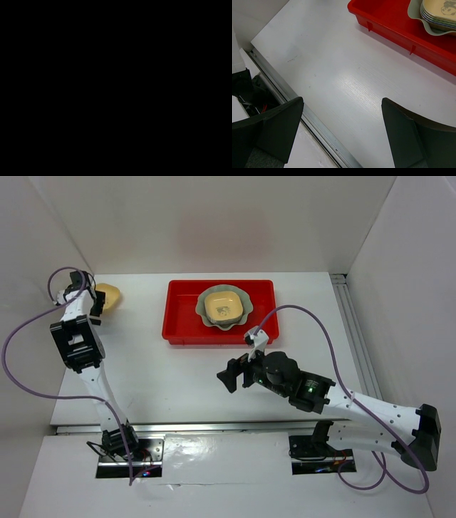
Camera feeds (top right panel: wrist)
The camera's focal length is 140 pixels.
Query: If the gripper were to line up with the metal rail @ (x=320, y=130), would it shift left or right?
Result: left
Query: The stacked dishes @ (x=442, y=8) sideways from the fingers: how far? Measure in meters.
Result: 0.245 meters right
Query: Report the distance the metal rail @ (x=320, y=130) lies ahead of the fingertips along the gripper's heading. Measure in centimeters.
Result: 6.1 centimeters
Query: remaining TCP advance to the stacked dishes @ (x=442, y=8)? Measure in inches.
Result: 11.3 inches
